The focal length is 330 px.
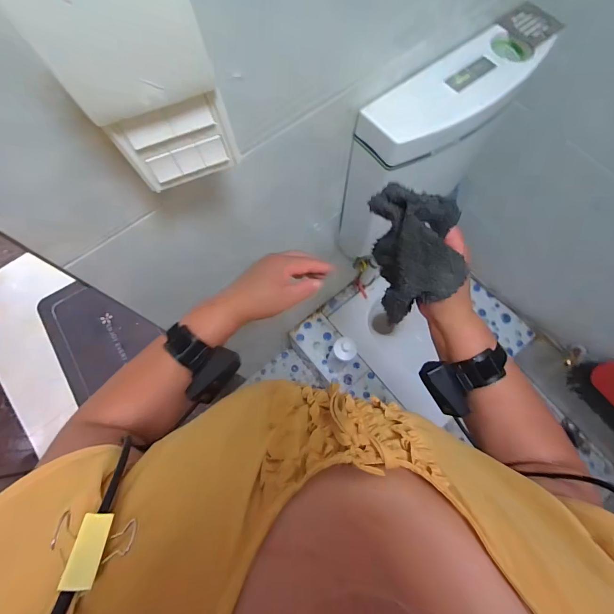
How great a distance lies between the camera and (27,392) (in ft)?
4.885

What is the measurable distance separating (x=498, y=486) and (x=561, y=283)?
1212 millimetres

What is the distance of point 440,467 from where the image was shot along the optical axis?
27.5 cm

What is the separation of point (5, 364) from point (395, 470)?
1960 mm

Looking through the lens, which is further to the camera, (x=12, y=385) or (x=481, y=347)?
(x=12, y=385)

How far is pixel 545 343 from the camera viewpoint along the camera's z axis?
1313 millimetres

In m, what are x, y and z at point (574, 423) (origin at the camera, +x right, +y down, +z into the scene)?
(1.197, 0.521, 1.482)

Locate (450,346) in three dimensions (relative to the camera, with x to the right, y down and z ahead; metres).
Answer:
(0.178, 0.049, 0.410)

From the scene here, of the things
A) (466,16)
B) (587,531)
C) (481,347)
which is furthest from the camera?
(466,16)

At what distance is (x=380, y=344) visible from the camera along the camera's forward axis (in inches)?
55.07

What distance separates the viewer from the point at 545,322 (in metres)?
1.283

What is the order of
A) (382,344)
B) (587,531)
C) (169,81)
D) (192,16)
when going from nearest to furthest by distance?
(192,16) < (169,81) < (587,531) < (382,344)

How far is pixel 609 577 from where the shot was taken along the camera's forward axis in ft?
0.696

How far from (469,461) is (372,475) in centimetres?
12.4

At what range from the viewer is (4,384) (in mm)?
1507

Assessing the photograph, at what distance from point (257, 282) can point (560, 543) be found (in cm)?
35.0

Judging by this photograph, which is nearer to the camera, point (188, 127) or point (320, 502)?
point (320, 502)

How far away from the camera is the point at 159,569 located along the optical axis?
16.8 cm

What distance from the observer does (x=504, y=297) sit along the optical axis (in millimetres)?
1412

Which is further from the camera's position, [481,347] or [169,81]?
[481,347]

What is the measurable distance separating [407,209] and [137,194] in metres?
0.305

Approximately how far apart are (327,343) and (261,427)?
40.60 inches

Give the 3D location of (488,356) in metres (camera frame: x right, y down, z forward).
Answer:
(0.213, 0.059, 0.391)
